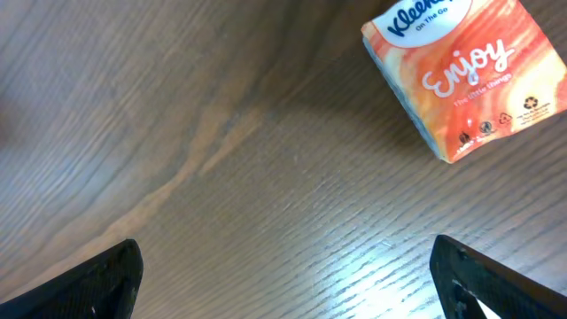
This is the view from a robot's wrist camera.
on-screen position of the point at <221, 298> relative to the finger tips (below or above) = below
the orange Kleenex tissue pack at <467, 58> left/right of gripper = right
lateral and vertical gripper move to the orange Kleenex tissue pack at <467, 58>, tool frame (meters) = 0.072 right, 0.060 up
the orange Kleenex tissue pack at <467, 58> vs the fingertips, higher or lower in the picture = higher
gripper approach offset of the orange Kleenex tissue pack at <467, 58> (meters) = 0.045
